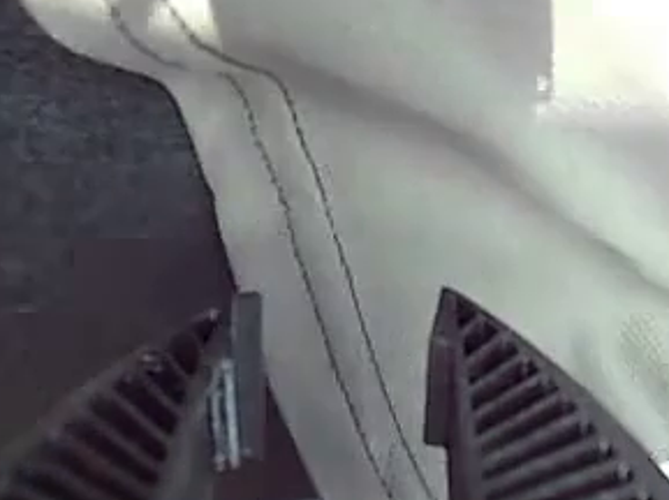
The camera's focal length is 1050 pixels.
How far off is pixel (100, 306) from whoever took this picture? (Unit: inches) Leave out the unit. 6.7
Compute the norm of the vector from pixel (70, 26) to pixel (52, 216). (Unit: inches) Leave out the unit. 1.3
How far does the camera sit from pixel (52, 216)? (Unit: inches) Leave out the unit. 6.1
